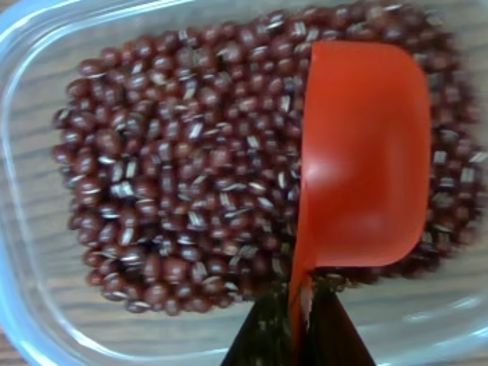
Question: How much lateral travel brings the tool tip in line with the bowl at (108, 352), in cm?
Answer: 8.8 centimetres left

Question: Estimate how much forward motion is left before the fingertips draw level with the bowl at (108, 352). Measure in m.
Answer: about 0.068 metres

